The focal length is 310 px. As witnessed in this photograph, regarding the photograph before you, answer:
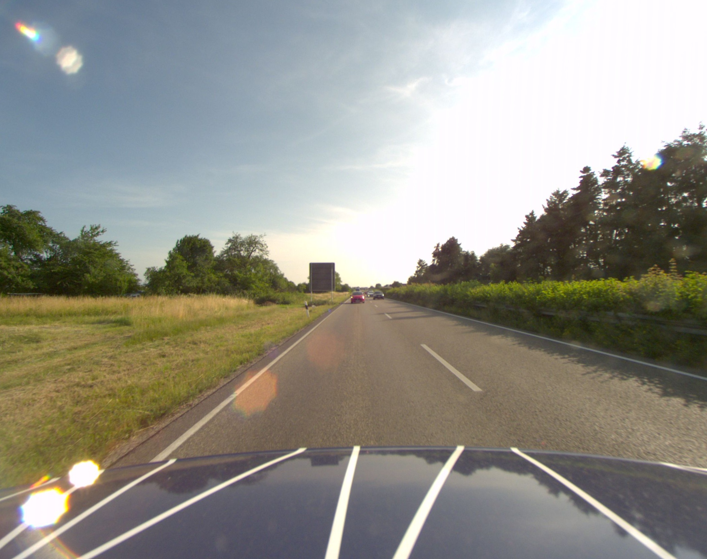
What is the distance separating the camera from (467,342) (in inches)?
361

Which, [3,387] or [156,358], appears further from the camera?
[156,358]

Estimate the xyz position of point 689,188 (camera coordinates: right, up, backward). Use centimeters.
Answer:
(2898, 776, -2641)

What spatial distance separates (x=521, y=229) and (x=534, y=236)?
7.41 metres

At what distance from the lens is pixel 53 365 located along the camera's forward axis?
325 inches

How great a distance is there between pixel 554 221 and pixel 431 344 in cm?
4094

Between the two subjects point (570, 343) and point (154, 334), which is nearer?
point (570, 343)

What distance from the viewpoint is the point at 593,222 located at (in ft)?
117

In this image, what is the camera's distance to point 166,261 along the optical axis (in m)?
34.7

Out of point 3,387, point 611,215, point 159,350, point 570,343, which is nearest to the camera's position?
point 3,387

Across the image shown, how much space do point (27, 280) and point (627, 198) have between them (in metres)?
60.7

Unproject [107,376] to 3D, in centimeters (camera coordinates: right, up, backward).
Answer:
(-585, -230, -727)

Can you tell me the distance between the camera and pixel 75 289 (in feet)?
108

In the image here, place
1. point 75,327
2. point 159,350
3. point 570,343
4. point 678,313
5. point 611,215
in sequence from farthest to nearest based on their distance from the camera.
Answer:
point 611,215, point 75,327, point 159,350, point 570,343, point 678,313

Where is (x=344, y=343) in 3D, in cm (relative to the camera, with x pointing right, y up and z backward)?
(-29, -204, -962)

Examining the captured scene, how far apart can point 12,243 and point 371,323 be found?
172 feet

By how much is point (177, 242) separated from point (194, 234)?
2.52m

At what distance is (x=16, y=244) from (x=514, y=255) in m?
70.6

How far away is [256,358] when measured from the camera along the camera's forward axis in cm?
788

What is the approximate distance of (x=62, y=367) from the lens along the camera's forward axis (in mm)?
7967

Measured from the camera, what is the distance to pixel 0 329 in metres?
14.9

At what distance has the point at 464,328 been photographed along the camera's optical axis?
39.6 feet

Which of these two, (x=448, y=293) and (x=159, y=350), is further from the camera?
(x=448, y=293)
